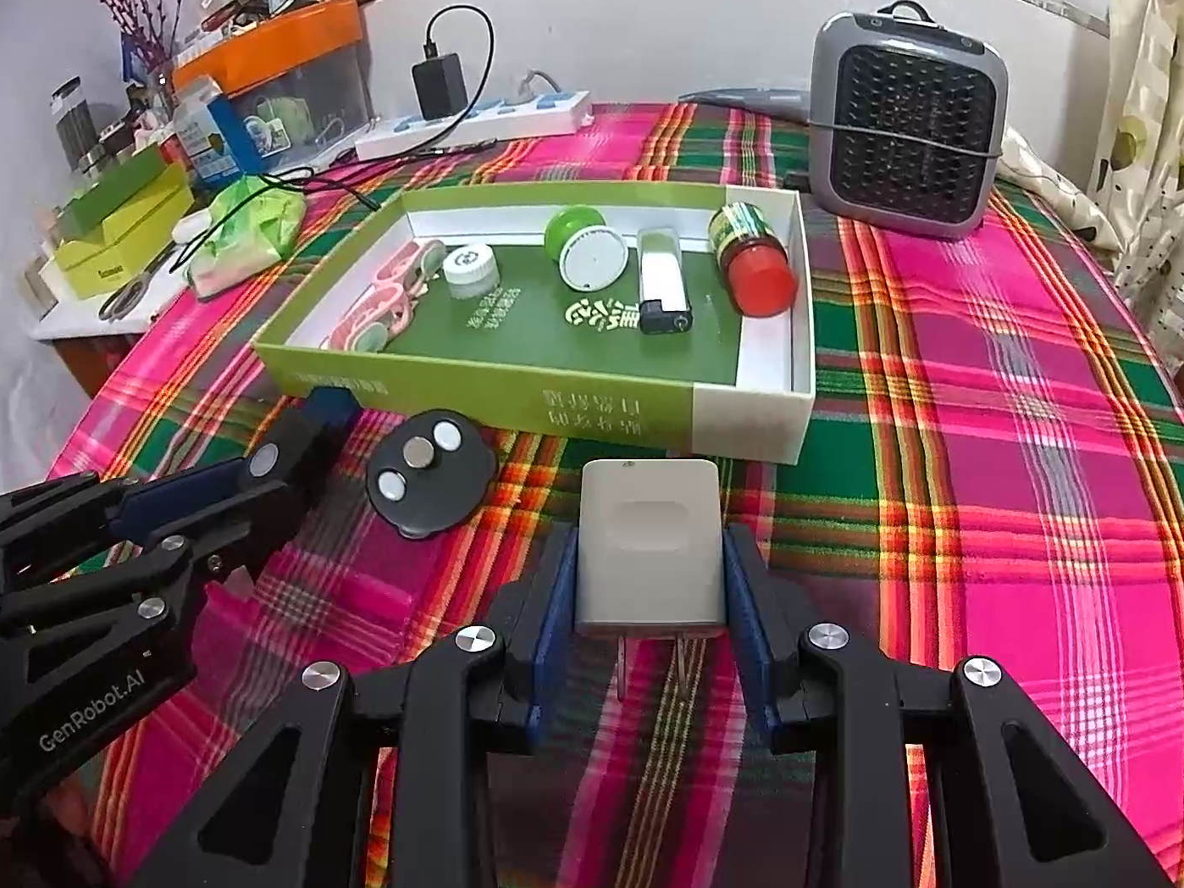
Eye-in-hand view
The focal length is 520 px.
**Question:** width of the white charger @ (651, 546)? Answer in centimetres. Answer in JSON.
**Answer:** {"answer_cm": 3.1}

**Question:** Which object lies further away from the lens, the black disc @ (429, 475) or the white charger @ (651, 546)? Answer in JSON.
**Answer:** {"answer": "black disc"}

